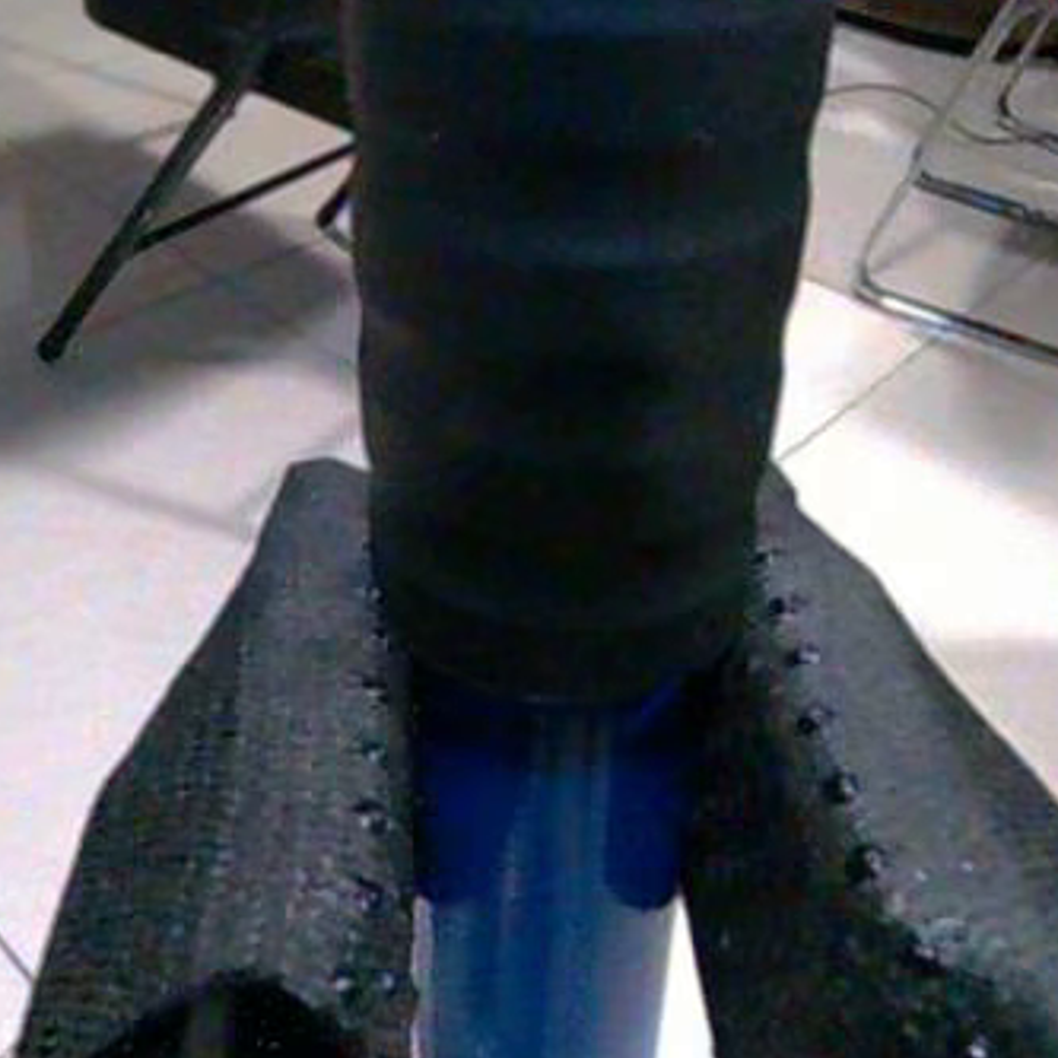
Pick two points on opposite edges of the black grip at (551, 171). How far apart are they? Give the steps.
True span ≈ 2.2 cm
Endpoints: (361, 168), (806, 176)
Span in pixels = √((806 - 361)² + (176 - 168)²) = 445 px
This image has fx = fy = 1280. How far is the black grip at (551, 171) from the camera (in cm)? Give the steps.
Distance = focal length · true span / span in pixels = 1280 · 2.2 / 445 = 6.3 cm
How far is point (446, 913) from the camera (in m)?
0.081
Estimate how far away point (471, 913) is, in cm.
8.0
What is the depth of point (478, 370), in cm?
6.1
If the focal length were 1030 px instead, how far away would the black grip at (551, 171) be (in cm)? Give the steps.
Distance = focal length · true span / span in pixels = 1030 · 2.2 / 445 = 5.1 cm
